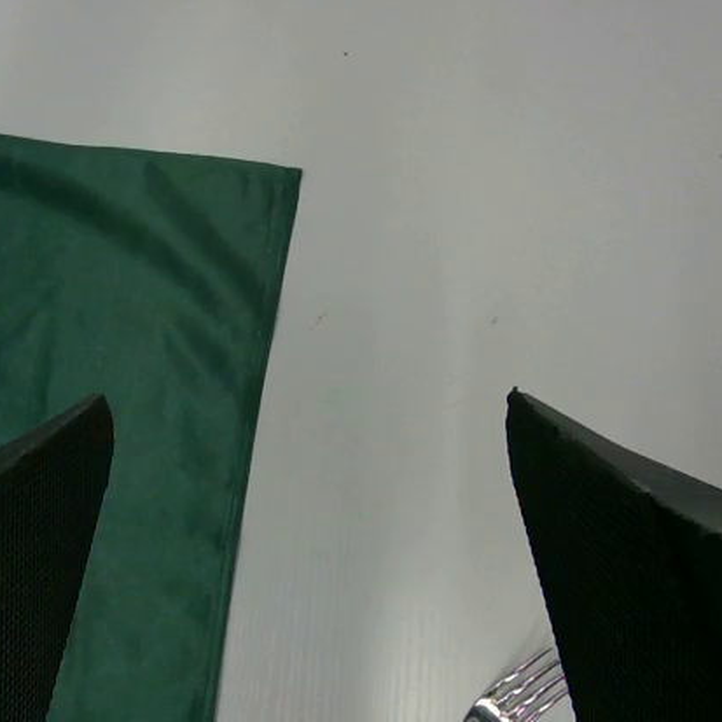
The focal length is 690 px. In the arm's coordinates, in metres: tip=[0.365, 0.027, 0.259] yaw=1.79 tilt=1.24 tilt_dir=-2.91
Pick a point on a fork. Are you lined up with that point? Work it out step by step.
Fork: at (527, 693)
Where the gripper would land if it went straight down: (328, 502)
Error right in the image: about 0.099 m
Error up in the image: about -0.096 m
Image right, in the arm's axes = (cos(yaw), sin(yaw)) = (cos(1.79), sin(1.79)) = (-0.217, 0.976)
Image up, in the arm's axes = (-sin(yaw), cos(yaw)) = (-0.976, -0.217)
Move = error right * image right + error up * image up = 0.099 * (-0.217, 0.976) + (-0.096) * (-0.976, -0.217) = (0.072, 0.117) m
Goal = tip + move = (0.365, 0.027) + (0.072, 0.117) = (0.437, 0.144) m
Distance to move = sqrt(0.072^2 + 0.117^2) = 0.137 m
Lined up (within 0.02 m)? 0.137 >= 0.02, so no
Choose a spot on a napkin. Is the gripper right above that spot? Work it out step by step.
Napkin: at (21, 285)
Where the gripper would land if it went straight down: (328, 502)
Error right in the image: about -0.191 m
Error up in the image: about 0.133 m
Image right, in the arm's axes = (cos(yaw), sin(yaw)) = (cos(1.79), sin(1.79)) = (-0.217, 0.976)
Image up, in the arm's axes = (-sin(yaw), cos(yaw)) = (-0.976, -0.217)
Move = error right * image right + error up * image up = -0.191 * (-0.217, 0.976) + 0.133 * (-0.976, -0.217) = (-0.088, -0.215) m
Goal = tip + move = (0.365, 0.027) + (-0.088, -0.215) = (0.277, -0.188) m
Distance to move = sqrt((-0.088)^2 + (-0.215)^2) = 0.232 m
Lined up (within 0.02 m)? 0.232 >= 0.02, so no
